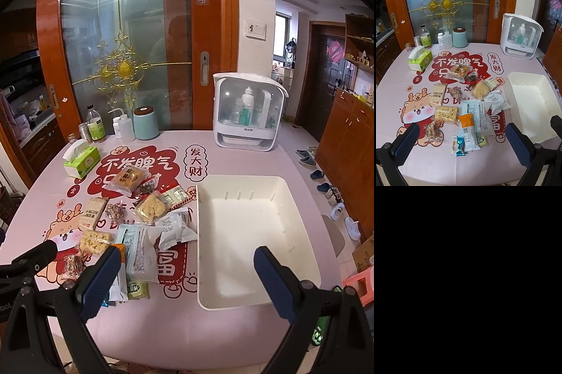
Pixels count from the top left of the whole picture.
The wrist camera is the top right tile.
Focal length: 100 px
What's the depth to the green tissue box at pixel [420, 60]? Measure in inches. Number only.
20.3
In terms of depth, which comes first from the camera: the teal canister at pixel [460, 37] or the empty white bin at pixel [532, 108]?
empty white bin
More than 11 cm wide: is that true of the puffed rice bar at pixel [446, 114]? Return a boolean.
False
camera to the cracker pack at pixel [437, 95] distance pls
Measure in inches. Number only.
17.4
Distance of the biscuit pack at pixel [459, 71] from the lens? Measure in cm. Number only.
48.4
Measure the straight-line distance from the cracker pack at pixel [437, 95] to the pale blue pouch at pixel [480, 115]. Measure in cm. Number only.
20.5
